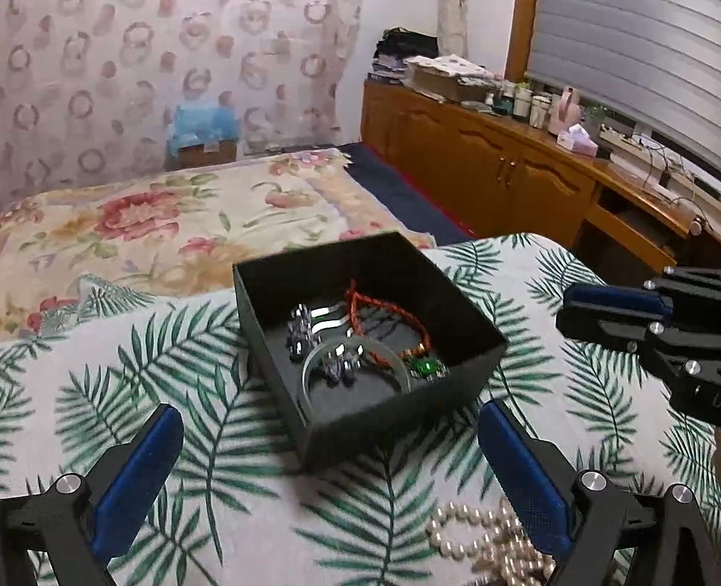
(1) The point at (x=213, y=201) and the point at (x=346, y=183): which of them is farther from the lens?
Solution: From the camera's viewpoint, the farther of the point at (x=213, y=201) and the point at (x=346, y=183) is the point at (x=346, y=183).
(2) Find the depth of the point at (x=536, y=168).
Solution: The scene depth at the point at (x=536, y=168) is 125.0 centimetres.
(3) which one is more distant the point at (x=124, y=125) or the point at (x=184, y=363)
Solution: Of the point at (x=124, y=125) and the point at (x=184, y=363), the one with the larger depth is the point at (x=124, y=125).
(4) What's the depth of the point at (x=129, y=335) in this frame?
Solution: From the lens, the point at (x=129, y=335) is about 23.1 centimetres away.
(5) Please verify whether the lens is less than 10 centimetres from the point at (x=403, y=368).
Solution: No
(6) How far is the point at (x=403, y=368) from the point at (x=213, y=201)?
Solution: The point at (x=403, y=368) and the point at (x=213, y=201) sit about 95.7 centimetres from each other.
(7) how far away is the point at (x=129, y=335) from the point at (x=124, y=125)
Solution: The 3D distance between the point at (x=124, y=125) and the point at (x=129, y=335) comes to 182.8 centimetres.
(8) Work out how far the point at (x=346, y=183) is from the point at (x=184, y=363).
Solution: distance from the point at (x=346, y=183) to the point at (x=184, y=363) is roughly 105.9 centimetres
